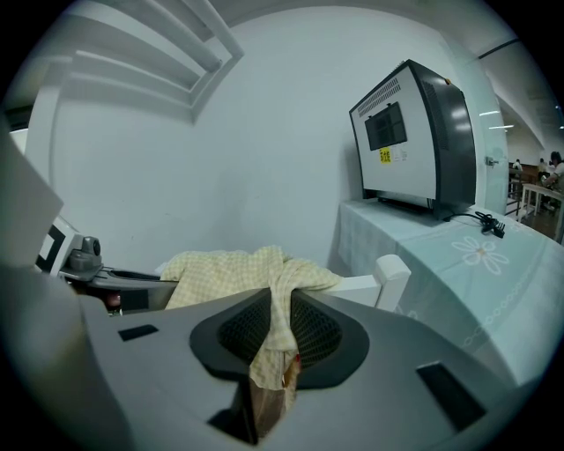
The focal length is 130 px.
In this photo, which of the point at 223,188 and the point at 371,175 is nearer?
the point at 371,175

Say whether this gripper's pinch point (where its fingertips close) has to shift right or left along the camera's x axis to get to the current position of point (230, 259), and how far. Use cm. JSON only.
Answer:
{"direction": "left", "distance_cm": 4.7}

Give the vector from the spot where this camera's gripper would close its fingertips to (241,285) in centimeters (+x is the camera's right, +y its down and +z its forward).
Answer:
(-3.2, 0.7, 1.4)

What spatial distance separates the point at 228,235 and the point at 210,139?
2.501 ft

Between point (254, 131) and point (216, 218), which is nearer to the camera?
point (254, 131)

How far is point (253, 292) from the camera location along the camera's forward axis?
0.100 meters

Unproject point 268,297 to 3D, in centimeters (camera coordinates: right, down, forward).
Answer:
(-1.0, 5.8, 9.9)

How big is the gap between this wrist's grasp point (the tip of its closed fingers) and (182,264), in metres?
0.114

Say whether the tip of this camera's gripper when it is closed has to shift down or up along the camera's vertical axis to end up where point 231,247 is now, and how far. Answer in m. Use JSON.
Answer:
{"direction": "down", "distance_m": 0.142}

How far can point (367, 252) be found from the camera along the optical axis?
1.479 feet

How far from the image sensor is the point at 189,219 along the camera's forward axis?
0.807 m

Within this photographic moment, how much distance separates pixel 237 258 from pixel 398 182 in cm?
55.4

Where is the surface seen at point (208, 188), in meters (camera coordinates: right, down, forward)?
(-0.563, -0.283, 0.945)

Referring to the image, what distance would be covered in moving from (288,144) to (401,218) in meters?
0.708

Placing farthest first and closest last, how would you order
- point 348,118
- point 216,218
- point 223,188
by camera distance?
point 216,218
point 223,188
point 348,118

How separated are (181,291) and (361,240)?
1.918 feet

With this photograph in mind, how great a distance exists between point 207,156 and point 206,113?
35.1 cm

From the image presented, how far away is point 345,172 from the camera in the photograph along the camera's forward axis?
2.395 feet

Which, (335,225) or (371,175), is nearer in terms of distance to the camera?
(371,175)

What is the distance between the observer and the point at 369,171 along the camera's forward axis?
0.517m

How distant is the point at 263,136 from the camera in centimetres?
74.9

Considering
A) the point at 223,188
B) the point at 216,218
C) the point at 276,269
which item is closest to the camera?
the point at 276,269

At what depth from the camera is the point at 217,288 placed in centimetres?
11.9

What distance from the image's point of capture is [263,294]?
96 millimetres

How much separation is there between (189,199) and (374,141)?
1.106 m

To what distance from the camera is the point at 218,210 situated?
38.93 inches

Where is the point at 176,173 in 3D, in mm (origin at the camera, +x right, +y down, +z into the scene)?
(-698, -350, 726)
